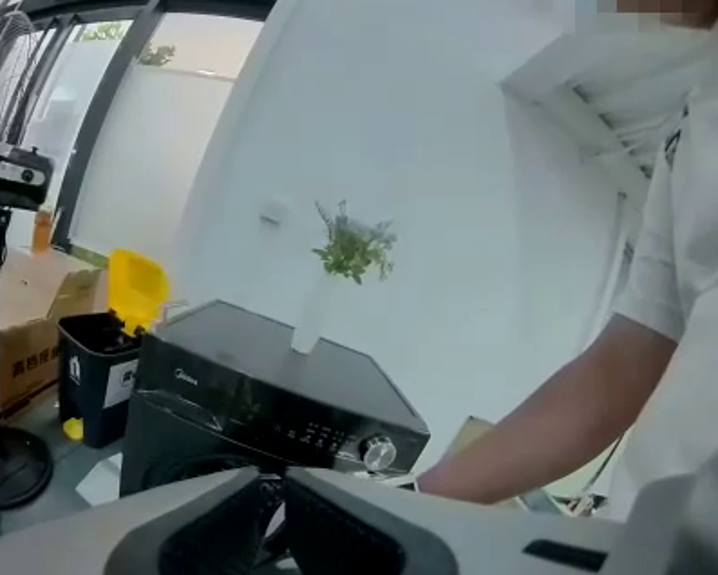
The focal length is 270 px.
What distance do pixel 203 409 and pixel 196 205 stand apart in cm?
96.6

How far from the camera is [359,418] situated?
1.494ft

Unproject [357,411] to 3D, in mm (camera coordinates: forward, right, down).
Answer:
(460, 5, 217)

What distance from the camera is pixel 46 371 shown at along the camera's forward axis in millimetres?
687

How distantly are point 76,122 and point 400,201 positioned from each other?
6.699 feet

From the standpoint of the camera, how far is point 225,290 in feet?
3.56

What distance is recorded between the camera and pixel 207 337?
483 millimetres

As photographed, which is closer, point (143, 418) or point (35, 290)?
point (143, 418)

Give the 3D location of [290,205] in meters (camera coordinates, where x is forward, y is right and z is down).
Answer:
(1.130, -0.274, -0.354)

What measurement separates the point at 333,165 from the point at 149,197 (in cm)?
101.6

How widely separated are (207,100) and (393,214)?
3.946ft

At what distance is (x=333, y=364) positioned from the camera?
68.2 centimetres

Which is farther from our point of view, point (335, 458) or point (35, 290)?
point (35, 290)

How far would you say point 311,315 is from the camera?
659 millimetres

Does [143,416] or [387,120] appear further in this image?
[387,120]

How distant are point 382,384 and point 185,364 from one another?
49.6 cm

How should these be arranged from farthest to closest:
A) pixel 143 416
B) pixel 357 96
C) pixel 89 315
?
1. pixel 357 96
2. pixel 89 315
3. pixel 143 416

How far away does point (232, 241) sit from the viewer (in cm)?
108.6

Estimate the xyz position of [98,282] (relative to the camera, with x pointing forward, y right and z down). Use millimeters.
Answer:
(1014, -1325, -86)

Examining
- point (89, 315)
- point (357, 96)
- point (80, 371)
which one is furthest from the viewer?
point (357, 96)

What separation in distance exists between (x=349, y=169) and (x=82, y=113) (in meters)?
1.78

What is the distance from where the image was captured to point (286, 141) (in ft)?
3.69

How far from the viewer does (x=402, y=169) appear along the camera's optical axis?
1.22 m
